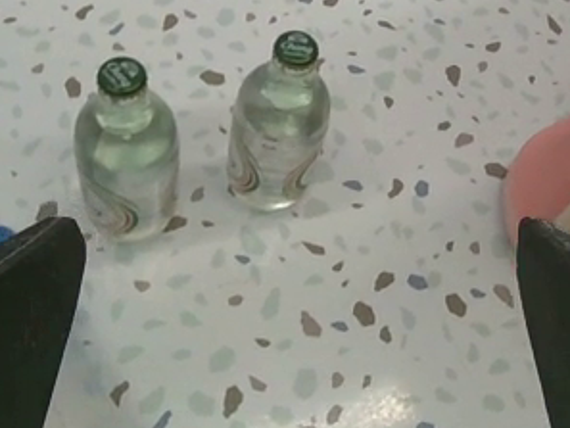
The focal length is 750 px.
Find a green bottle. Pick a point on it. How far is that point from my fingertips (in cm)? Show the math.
Where the fingertips would meet: pixel (297, 233), depth ≈ 14.8 cm
Green bottle: pixel (281, 112), depth ≈ 47.5 cm
Forward = object depth - fingertip depth = 47.5 - 14.8 = 32.7 cm
Right of the fingertips ≈ -2.8 cm
Down from the fingertips ≈ -2.3 cm
Total distance = sqrt(forward^2 + right^2 + down^2) = sqrt(32.7^2 + (-2.8)^2 + (-2.3)^2) = 32.9 cm
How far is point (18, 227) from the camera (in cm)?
52.8
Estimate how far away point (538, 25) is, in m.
0.746
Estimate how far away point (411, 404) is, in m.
0.509
